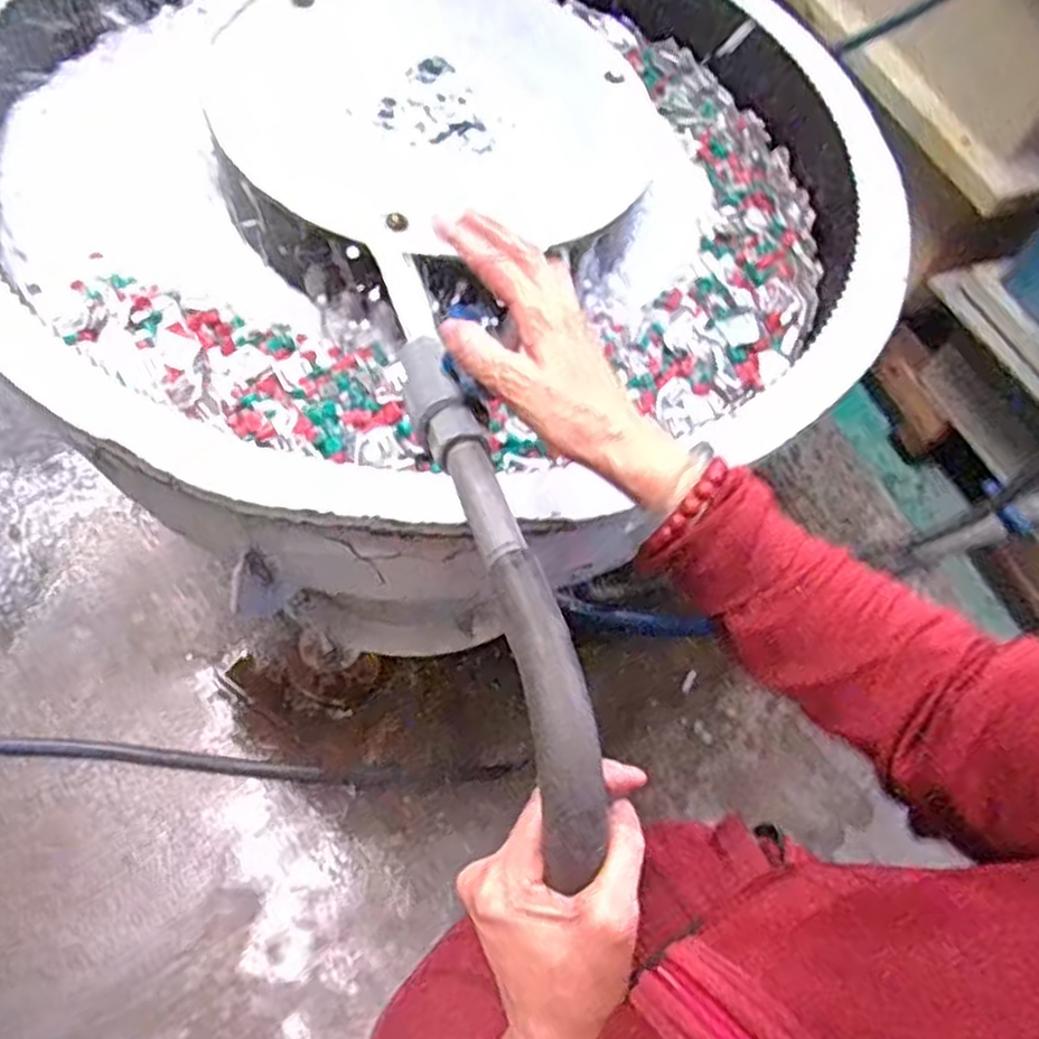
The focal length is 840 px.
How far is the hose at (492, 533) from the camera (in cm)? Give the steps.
Opposite edges: (408, 255), (589, 883)
Physical size ~ 32.0 cm
Size in the image = sqrt((589 - 408)**2 + (883 - 255)**2) = 654 px
Distance = focal length * physical size / size in the image = 840 * 32.0 / 654 = 41.1 cm
